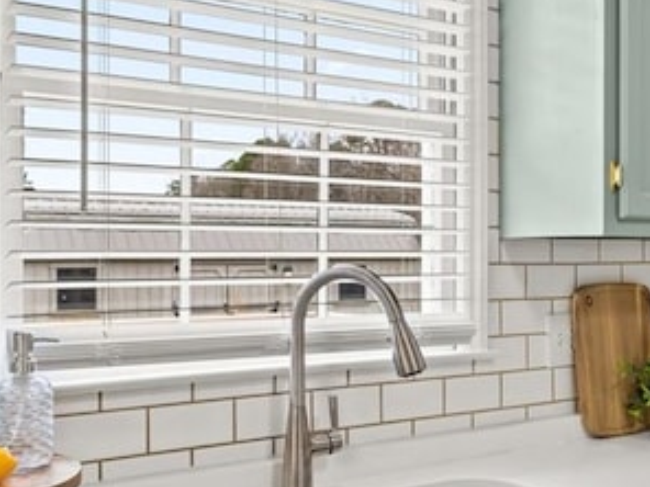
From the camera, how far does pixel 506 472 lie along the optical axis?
5.83 feet

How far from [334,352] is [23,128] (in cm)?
74

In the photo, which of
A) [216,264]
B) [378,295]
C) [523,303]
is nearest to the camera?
[378,295]

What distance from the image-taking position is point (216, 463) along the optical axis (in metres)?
1.65

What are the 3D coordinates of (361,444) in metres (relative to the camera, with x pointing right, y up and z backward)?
(0.08, -0.41, -1.81)

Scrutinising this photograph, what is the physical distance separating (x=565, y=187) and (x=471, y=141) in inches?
10.2

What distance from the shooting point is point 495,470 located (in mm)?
1796

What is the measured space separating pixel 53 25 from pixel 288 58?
1.51 feet

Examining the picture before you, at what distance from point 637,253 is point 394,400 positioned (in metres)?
0.84

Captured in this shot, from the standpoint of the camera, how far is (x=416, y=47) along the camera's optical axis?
1.94 metres

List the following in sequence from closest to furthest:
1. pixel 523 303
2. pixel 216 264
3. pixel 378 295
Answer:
1. pixel 378 295
2. pixel 216 264
3. pixel 523 303

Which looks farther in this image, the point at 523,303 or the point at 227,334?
the point at 523,303

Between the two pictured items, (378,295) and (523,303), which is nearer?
(378,295)

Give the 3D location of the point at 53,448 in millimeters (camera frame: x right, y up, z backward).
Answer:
(-430, -328, -1427)

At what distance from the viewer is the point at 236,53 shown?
5.76ft

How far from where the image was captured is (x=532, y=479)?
1.72 metres

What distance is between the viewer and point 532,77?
6.37 feet

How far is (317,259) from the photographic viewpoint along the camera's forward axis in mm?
1841

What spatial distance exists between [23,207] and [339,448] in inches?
28.4

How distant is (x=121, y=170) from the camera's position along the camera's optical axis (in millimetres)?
1625

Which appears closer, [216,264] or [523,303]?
[216,264]

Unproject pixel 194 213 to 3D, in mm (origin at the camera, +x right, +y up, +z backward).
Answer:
(-247, 55, -1707)

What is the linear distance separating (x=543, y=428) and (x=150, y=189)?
1057 mm
